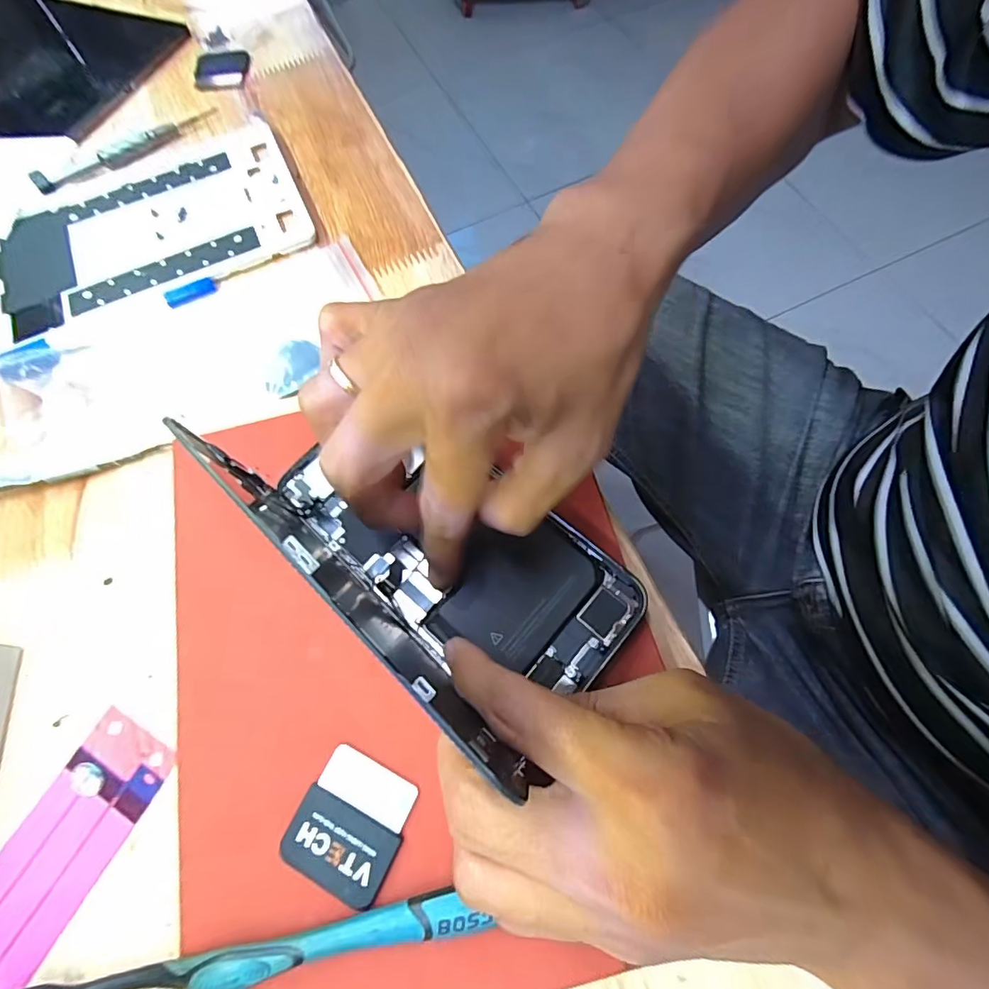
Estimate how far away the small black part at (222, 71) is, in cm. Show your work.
Opposite edges: (194, 71), (249, 70)
Physical size ~ 4.2 cm
Size in pixels = sqrt((249 - 194)**2 + (71 - 70)**2) = 55 px
Focal length ~ 510 px
Depth = focal length * physical size / size in pixels = 510 * 4.2 / 55 = 38.9 cm
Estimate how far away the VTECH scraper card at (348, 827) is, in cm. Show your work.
Opposite edges: (389, 769), (318, 886)
Physical size ~ 5.1 cm
Size in pixels = sqrt((389 - 318)**2 + (886 - 769)**2) = 137 px
Depth = focal length * physical size / size in pixels = 510 * 5.1 / 137 = 19.0 cm
